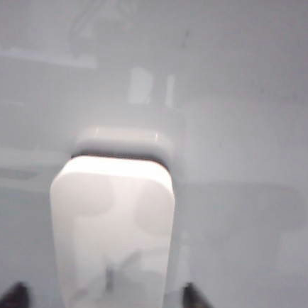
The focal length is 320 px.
**How far is the fingertip position from the eraser @ <112, 235> (m)? Return JSON.**
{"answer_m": 0.065}

